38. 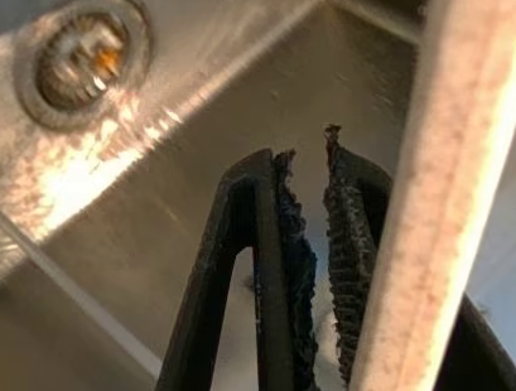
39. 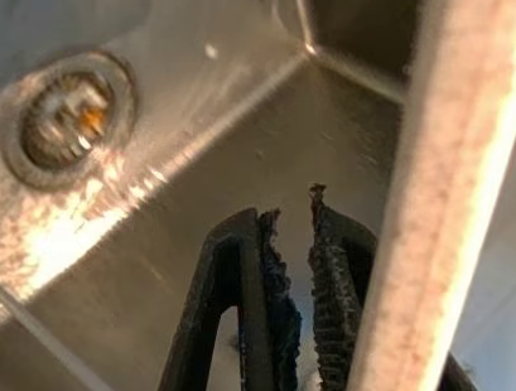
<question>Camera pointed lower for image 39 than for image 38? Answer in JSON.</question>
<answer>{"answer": "no"}</answer>
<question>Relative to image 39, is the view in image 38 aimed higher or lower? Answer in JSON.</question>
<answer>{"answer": "lower"}</answer>
